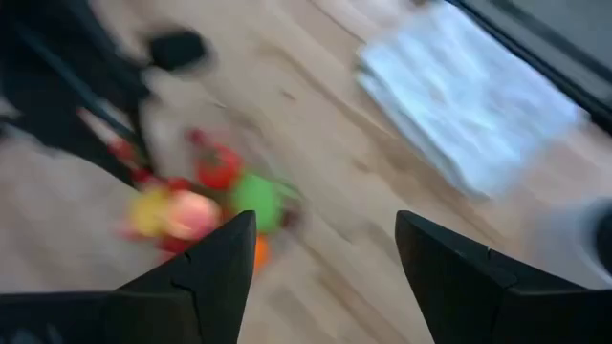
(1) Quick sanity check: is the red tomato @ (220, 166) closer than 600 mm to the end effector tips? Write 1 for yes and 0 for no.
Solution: 1
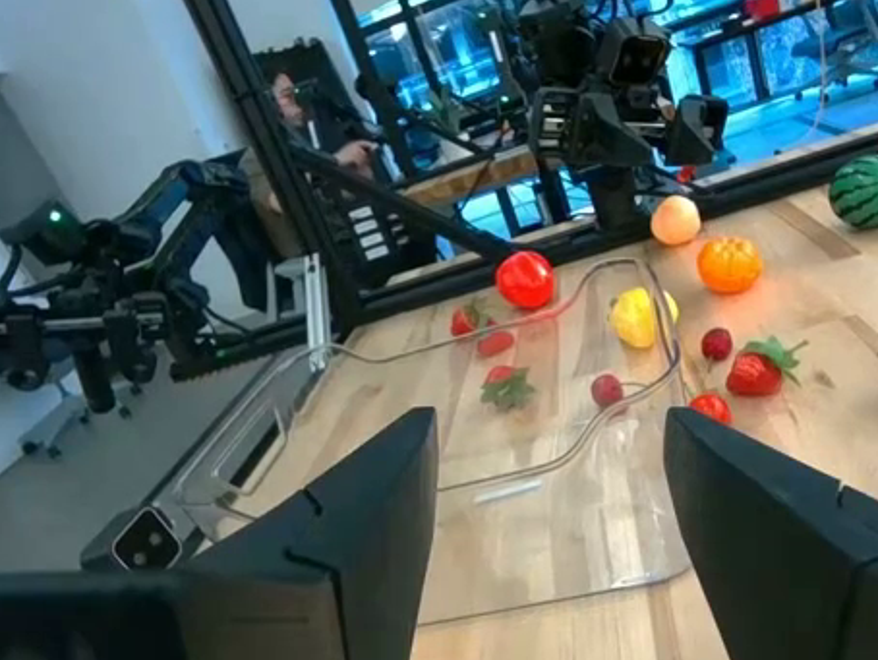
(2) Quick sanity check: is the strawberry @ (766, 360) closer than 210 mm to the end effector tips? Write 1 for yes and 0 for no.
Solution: 0
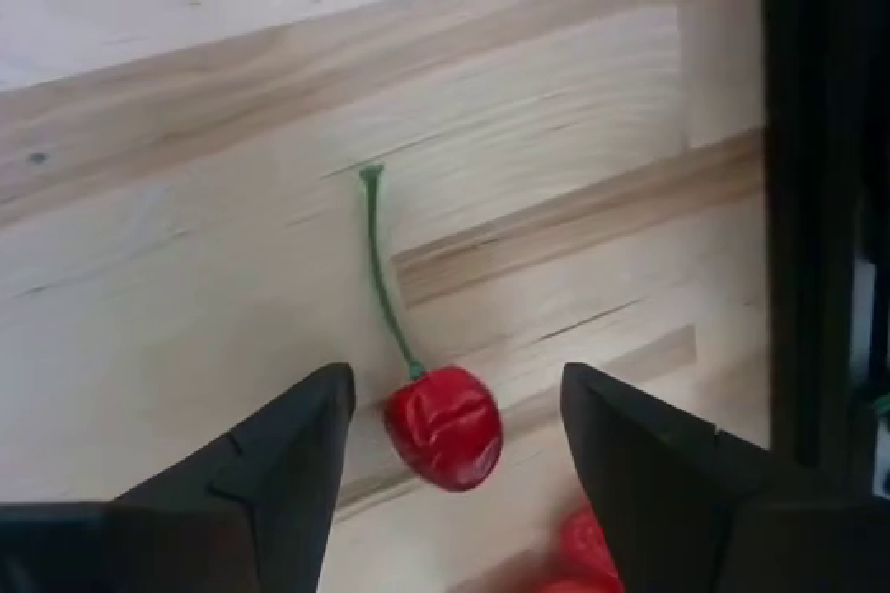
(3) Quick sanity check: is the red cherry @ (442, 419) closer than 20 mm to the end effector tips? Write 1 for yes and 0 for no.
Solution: 1
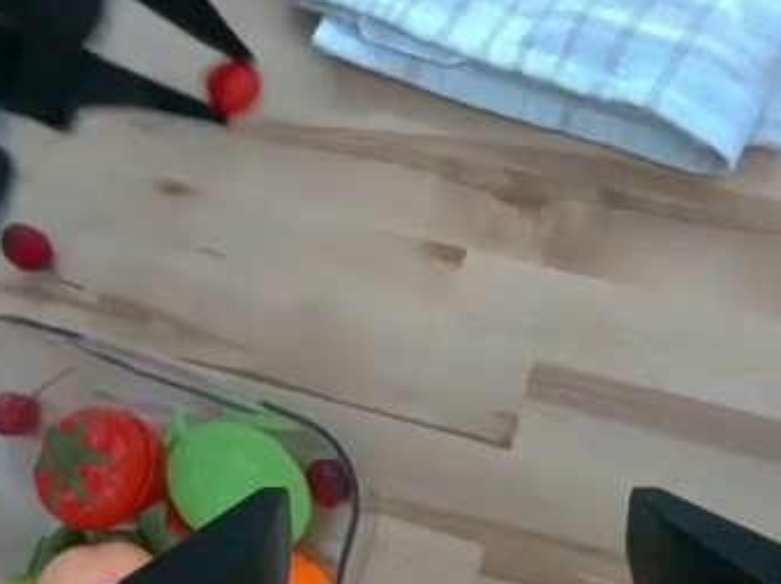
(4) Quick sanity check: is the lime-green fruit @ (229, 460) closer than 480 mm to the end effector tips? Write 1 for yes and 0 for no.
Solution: 1
